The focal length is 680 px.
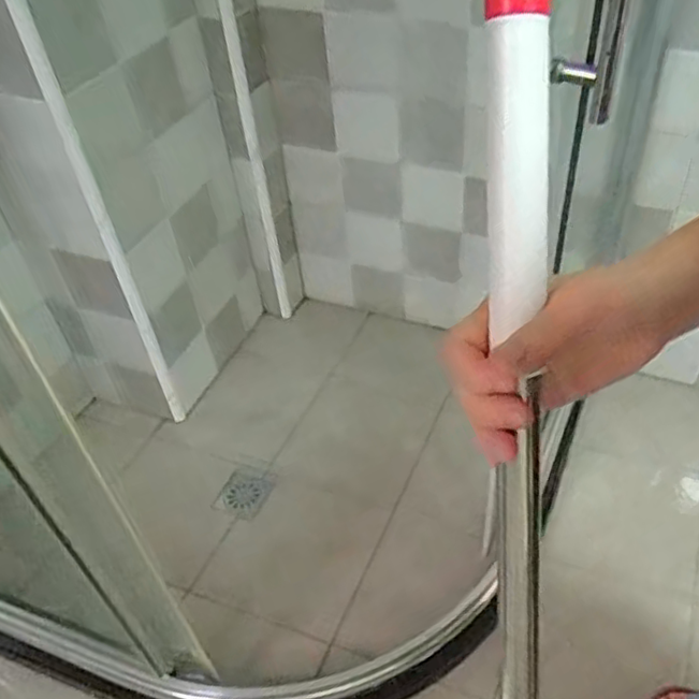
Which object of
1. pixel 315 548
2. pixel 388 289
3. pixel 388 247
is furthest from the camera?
pixel 388 289

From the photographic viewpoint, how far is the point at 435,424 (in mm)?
1723

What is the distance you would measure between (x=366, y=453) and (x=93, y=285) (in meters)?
0.753

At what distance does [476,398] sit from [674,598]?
1277 mm

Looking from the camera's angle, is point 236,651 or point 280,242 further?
point 280,242

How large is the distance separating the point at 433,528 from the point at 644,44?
3.494ft

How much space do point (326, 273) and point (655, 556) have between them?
1.255 meters

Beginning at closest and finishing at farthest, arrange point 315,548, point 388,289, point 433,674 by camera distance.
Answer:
point 433,674 → point 315,548 → point 388,289

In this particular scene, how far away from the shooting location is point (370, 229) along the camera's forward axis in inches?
66.71

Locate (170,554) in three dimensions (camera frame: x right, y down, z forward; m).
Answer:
(-0.367, 0.429, 1.433)

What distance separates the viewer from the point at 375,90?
5.220 feet

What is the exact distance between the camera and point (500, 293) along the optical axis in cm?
29.5

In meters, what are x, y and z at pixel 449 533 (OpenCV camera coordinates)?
(0.226, 0.412, 1.482)

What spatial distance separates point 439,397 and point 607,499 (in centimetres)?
50.5

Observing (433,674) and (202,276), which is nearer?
(433,674)

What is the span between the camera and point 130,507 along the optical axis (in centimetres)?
153.4

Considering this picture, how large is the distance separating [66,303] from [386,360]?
810 millimetres

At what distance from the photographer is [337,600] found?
1.382 m

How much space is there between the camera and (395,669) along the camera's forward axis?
1.138 meters

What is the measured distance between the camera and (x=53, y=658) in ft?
4.068

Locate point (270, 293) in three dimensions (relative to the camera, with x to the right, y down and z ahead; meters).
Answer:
(-0.235, -0.166, 2.123)

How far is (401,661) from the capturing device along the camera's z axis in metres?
1.134

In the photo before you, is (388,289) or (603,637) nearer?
(603,637)
